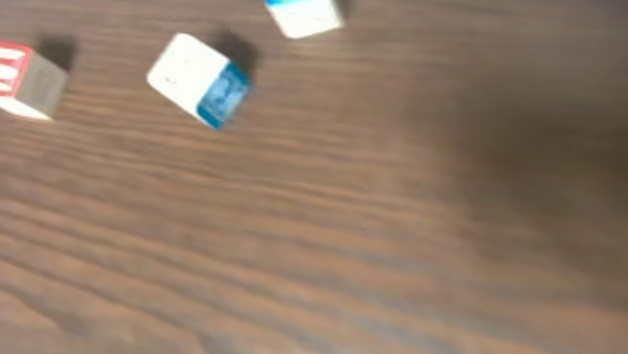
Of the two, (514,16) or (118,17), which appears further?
(118,17)

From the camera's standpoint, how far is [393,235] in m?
0.252

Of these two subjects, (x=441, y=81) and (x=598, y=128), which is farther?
(x=441, y=81)

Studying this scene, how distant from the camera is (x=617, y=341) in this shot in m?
0.213

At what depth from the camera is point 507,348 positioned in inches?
8.84

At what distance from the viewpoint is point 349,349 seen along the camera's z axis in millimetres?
243

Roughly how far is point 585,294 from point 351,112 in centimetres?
13.8

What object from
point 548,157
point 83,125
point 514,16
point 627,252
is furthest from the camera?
point 83,125

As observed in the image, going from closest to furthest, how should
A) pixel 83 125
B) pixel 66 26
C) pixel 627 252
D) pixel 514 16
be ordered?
pixel 627 252 < pixel 514 16 < pixel 83 125 < pixel 66 26

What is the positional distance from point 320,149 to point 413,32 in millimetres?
76

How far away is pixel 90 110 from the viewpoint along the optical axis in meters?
0.320

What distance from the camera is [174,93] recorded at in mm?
274

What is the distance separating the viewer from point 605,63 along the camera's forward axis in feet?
0.811

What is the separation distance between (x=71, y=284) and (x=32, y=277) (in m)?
0.024

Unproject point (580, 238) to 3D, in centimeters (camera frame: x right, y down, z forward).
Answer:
(11.7, 2.7, 22.9)

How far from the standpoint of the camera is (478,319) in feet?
0.759

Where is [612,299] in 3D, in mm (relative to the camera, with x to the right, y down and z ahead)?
(126, 52, 218)

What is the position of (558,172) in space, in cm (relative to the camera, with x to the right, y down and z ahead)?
(11.1, -0.2, 23.9)

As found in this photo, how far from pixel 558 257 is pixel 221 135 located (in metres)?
0.176

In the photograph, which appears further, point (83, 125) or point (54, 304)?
point (83, 125)

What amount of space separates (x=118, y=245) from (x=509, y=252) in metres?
0.195

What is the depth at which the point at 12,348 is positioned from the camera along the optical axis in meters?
0.291

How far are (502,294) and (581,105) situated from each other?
9.5 cm
